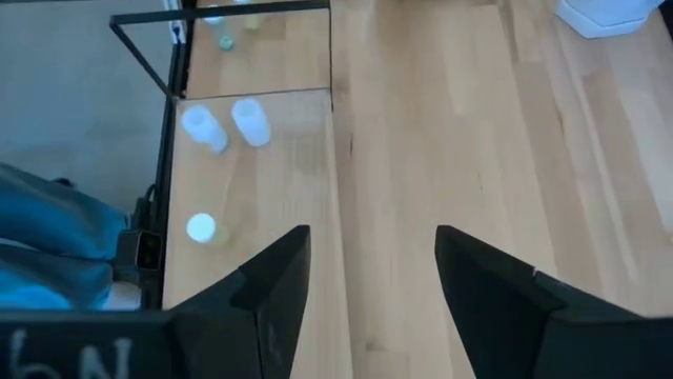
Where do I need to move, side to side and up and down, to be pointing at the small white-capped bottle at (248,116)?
The alignment correction needed for the small white-capped bottle at (248,116) in the gripper's own frame is 10.2cm left and 0.1cm up.
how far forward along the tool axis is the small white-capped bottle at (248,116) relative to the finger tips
The fingertips would draw even with the small white-capped bottle at (248,116) after a forward move of 26.3cm.
